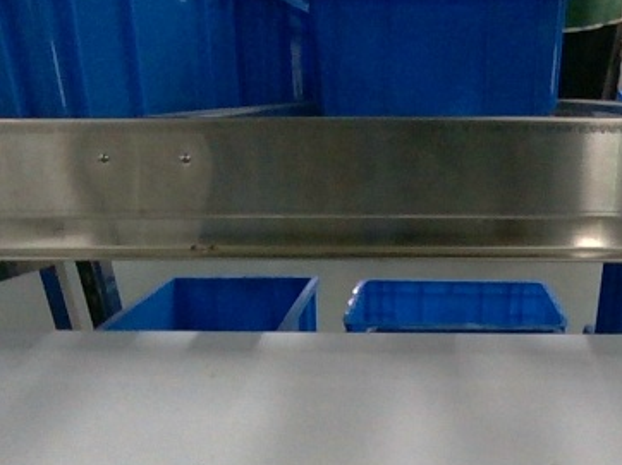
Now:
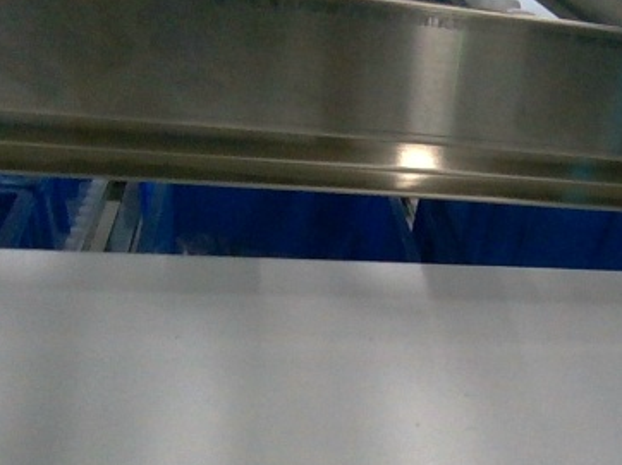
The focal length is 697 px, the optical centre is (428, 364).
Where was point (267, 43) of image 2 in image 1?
[463, 155]
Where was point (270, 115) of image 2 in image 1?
[465, 205]
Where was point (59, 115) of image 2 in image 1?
[328, 217]
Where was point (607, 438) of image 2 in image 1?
out of view
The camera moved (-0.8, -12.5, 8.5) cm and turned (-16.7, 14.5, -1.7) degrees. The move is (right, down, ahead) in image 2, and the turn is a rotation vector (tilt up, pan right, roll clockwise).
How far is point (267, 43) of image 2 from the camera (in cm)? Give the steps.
Same point in image 1: (463, 155)
Lens distortion: small
Corrected for the turn = (463, 155) rotated by (16.7, -14.5, 1.7) degrees = (286, -105)
Disparity in y = -105 − 43 = -148 px
Pixels from centre = -105 − 364 = -469 px
Depth = (focal length × move down − pixels from centre × move ahead) / disparity = (697 × (-12.5) − (-469) × 8.5) / (-148) = (-8712.5 − (-3986.5)) / (-148) = -4726 / (-148) = 31.9 cm
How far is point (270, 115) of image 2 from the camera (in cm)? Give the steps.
Same point in image 1: (465, 205)
Lens distortion: small
Corrected for the turn = (465, 205) rotated by (16.7, -14.5, 1.7) degrees = (288, -39)
Disparity in y = -39 − 115 = -154 px
Pixels from centre = -39 − 364 = -403 px
Depth = (focal length × move down − pixels from centre × move ahead) / disparity = (697 × (-12.5) − (-403) × 8.5) / (-154) = (-8712.5 − (-3425.5)) / (-154) = -5287 / (-154) = 34.3 cm
